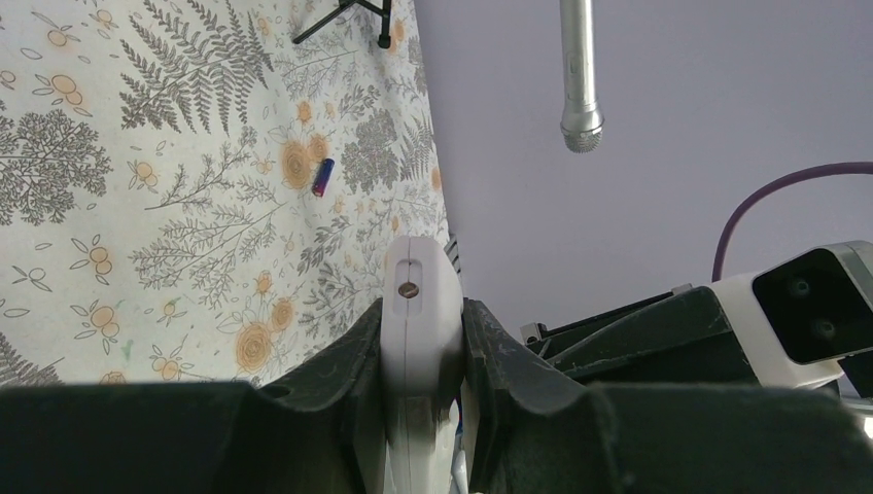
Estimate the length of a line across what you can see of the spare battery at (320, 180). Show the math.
Physical size ≈ 4.3 cm
Edges: (316, 196), (328, 158)
Apparent size = √((328 − 316)² + (196 − 158)²) = 40 px
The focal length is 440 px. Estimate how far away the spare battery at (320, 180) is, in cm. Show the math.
Depth = focal length × physical size ÷ apparent size = 440 × 4.3 ÷ 40 = 47.3 cm
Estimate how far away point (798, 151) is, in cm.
61.5
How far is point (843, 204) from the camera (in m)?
0.623
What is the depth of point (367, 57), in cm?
54.5
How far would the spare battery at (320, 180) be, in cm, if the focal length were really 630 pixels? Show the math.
Depth = focal length × physical size ÷ apparent size = 630 × 4.3 ÷ 40 = 67.7 cm
